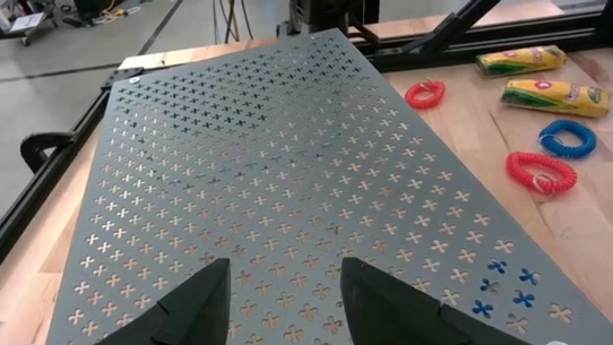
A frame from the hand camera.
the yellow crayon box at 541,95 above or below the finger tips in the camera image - Above.
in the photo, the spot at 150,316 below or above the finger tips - Below.
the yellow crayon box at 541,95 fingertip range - 44 centimeters.
